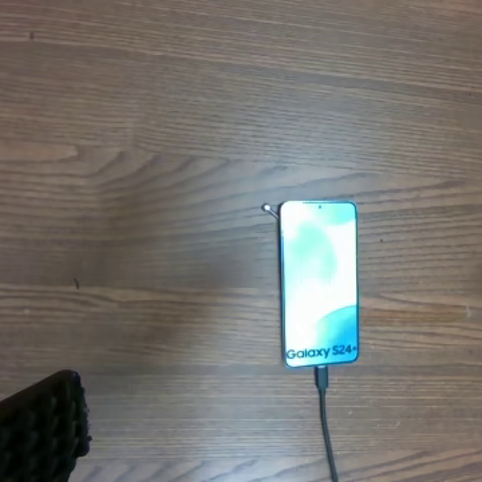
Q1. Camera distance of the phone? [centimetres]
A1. Depth: 41.6 cm.

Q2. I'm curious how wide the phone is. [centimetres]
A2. That'd be about 7.3 cm.

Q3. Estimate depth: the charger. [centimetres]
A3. Its depth is about 43.0 cm.

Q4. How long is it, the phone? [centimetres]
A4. My estimate is 15.6 cm.

